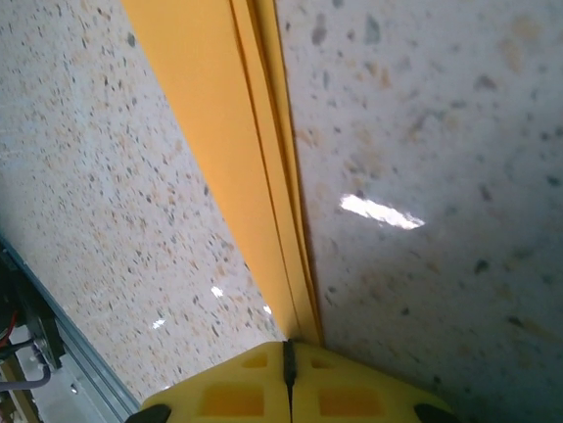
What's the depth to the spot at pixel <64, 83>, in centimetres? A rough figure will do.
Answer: 14 centimetres
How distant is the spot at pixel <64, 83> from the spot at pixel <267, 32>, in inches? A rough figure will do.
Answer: 4 inches
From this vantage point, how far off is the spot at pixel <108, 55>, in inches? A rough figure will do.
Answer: 4 inches
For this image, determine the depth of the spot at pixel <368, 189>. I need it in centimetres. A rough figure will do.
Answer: 6 centimetres
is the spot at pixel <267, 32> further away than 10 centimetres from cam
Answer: No
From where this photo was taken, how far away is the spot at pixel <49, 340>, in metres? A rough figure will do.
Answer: 0.32 metres
